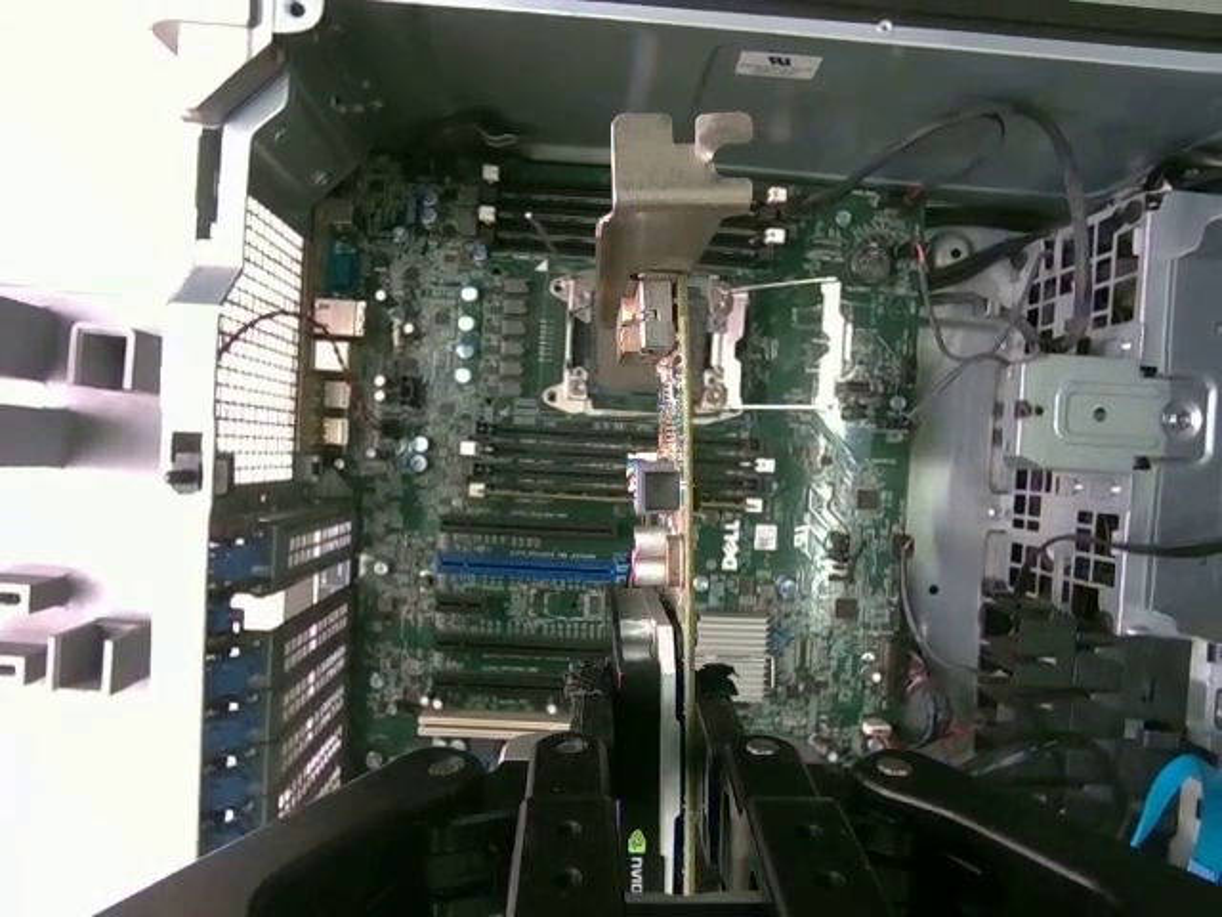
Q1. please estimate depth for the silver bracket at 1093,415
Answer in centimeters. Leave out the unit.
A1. 32.0

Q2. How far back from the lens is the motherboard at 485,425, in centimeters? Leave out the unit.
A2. 37.8

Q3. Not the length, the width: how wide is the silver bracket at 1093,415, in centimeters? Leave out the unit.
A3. 4.9

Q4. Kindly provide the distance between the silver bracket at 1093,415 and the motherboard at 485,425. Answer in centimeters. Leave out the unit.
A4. 27.6

